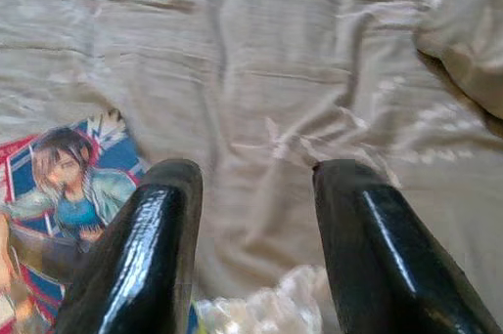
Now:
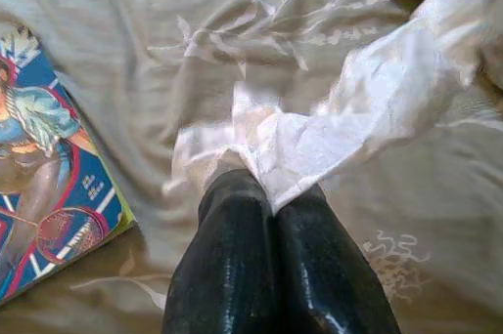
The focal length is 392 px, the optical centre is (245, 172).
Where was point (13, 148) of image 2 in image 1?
[81, 233]
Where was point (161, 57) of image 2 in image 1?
[247, 155]
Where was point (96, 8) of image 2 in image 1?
[185, 100]
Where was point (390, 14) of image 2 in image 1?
[485, 139]
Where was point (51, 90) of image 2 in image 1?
[131, 175]
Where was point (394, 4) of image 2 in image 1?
[488, 130]
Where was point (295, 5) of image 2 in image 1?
[385, 120]
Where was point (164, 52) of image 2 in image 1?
[250, 150]
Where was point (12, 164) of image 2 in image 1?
[76, 251]
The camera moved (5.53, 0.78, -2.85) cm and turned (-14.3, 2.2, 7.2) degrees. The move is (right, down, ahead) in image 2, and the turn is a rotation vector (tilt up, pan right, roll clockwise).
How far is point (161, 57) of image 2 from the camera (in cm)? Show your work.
In image 1: (247, 155)
Lens distortion: small
With the camera's turn undone = (247, 155) rotated by (14.3, -2.2, -7.2) degrees = (223, 55)
Disparity in x = 223 - 161 = 62 px
Pixels from centre = 223 - 245 = -22 px
Depth = (focal length · move right - pixels from centre · move ahead) / disparity = (392 · 5.53 - (-22) · (-2.85)) / 62 = (2167.76 - 62.7) / 62 = 2105.06 / 62 = 34.0 cm
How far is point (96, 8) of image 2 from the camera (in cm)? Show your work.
In image 1: (185, 100)
Lens distortion: small
With the camera's turn undone = (185, 100) rotated by (14.3, -2.2, -7.2) degrees = (148, 1)
Disparity in x = 148 - 96 = 52 px
Pixels from centre = 148 - 245 = -97 px
Depth = (focal length · move right - pixels from centre · move ahead) / disparity = (392 · 5.53 - (-97) · (-2.85)) / 52 = (2167.76 - 276.45) / 52 = 1891.31 / 52 = 36.4 cm
